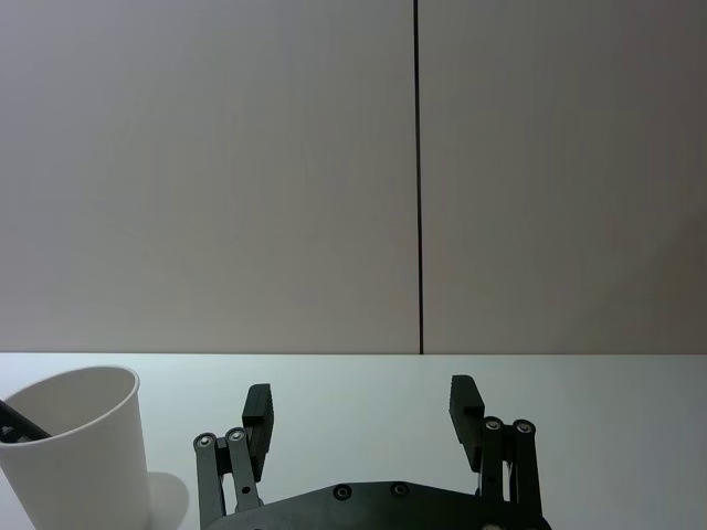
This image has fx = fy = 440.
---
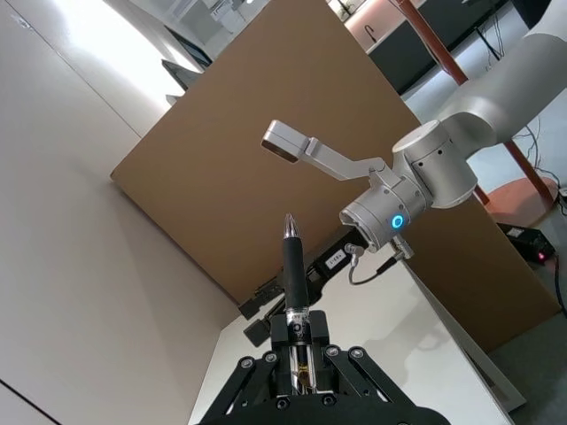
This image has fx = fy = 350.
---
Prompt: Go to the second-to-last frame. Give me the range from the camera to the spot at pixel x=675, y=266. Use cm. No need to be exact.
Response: About 45 centimeters.

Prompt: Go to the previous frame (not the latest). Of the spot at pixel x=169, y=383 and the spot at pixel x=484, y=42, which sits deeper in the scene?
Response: the spot at pixel x=169, y=383

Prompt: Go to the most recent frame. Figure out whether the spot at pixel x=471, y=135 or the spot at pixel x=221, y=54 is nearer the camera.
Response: The spot at pixel x=471, y=135 is the nearer one.

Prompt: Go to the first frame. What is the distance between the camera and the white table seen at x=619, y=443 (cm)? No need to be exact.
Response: I'd estimate 37 centimeters.

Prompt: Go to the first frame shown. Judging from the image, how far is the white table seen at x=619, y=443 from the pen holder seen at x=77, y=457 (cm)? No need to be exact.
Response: Somewhere around 41 centimeters.

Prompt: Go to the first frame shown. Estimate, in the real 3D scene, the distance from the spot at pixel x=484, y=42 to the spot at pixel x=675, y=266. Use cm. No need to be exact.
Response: My estimate is 30 centimeters.

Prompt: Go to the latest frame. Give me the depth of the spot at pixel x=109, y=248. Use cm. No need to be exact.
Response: It's roughly 79 centimeters from the lens.

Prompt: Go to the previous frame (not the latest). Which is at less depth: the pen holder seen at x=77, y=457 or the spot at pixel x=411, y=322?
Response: The pen holder seen at x=77, y=457 is nearer the lens.

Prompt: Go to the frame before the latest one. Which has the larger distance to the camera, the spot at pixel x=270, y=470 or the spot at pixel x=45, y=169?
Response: The spot at pixel x=45, y=169 lies farther out.

